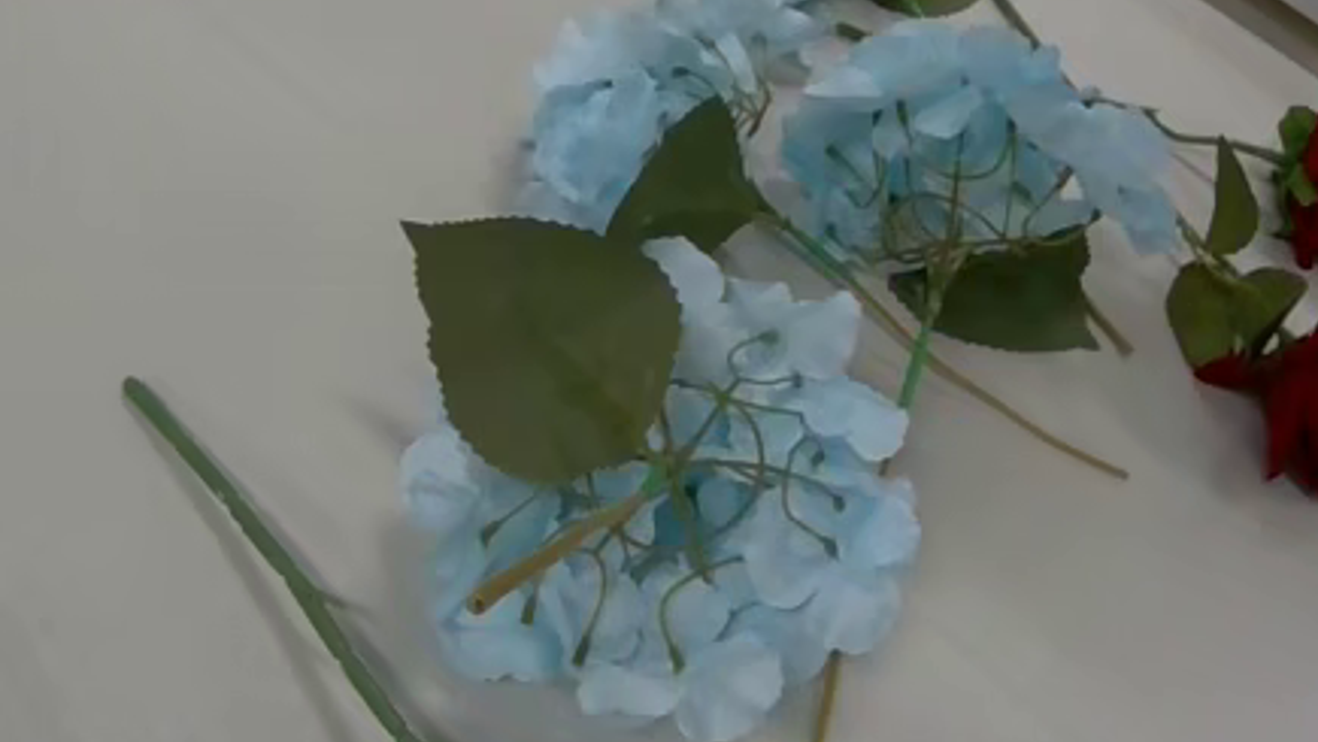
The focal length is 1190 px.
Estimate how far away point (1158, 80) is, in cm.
66.9
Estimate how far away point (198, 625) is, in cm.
36.9
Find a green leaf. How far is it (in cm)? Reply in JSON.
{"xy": [537, 349], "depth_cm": 39.0}
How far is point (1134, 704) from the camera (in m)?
0.44
